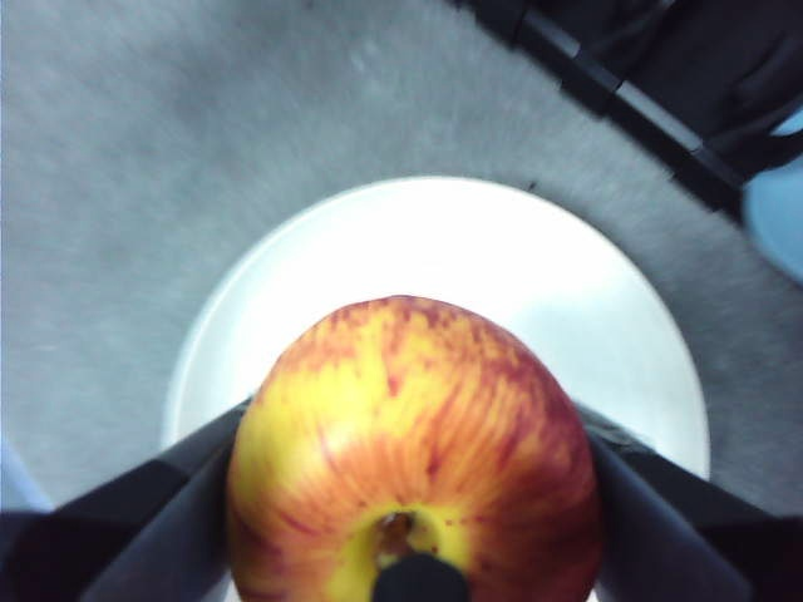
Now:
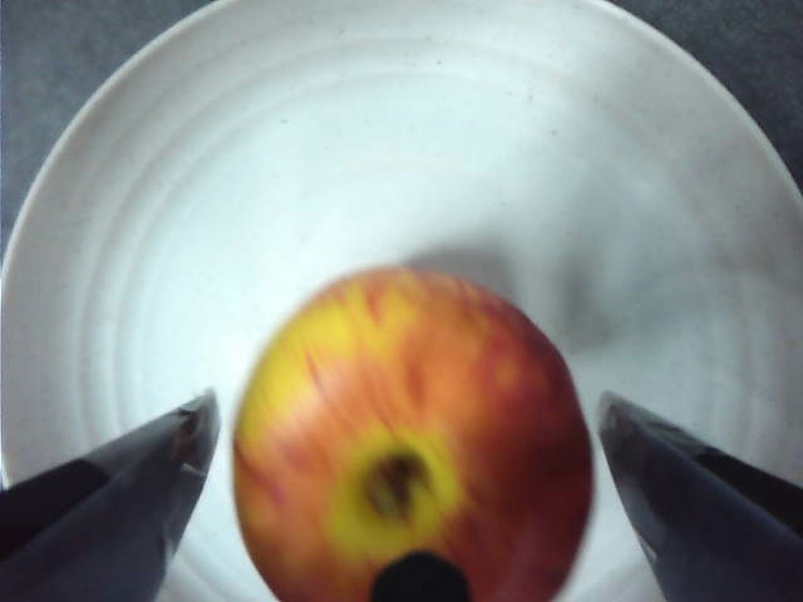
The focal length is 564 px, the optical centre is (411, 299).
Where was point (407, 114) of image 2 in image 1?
[428, 258]
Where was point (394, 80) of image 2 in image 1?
[421, 239]
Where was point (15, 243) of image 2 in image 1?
[197, 331]
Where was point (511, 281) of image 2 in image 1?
hidden
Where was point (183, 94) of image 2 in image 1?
[301, 248]
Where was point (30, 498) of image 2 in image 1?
on the gripper
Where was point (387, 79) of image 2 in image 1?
[417, 239]
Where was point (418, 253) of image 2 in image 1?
hidden
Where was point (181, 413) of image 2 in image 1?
on the gripper
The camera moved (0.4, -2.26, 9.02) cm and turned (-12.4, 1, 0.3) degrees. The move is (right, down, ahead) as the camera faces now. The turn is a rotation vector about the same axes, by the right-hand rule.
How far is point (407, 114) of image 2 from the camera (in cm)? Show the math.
Same point in image 1: (428, 258)
Lens distortion: small
Corrected for the turn = (428, 258) rotated by (12.4, -1, -0.3) degrees = (418, 131)
Parallax in y = 131 - 114 = 17 px
Pixels from centre = 131 - 299 = -168 px
Depth = (focal length * move down - pixels from centre * move ahead) / parallax = (564 * (-2.26) - (-168) * 9.02) / 17 = (-1274.64 - (-1515.36)) / 17 = 240.72 / 17 = 14.2 cm
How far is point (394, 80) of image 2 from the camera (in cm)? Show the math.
Same point in image 1: (421, 239)
Lens distortion: small
Corrected for the turn = (421, 239) rotated by (12.4, -1, -0.3) degrees = (411, 111)
Parallax in y = 111 - 80 = 31 px
Pixels from centre = 111 - 299 = -188 px
Depth = (focal length * move down - pixels from centre * move ahead) / parallax = (564 * (-2.26) - (-188) * 9.02) / 31 = (-1274.64 - (-1695.76)) / 31 = 421.12 / 31 = 13.6 cm
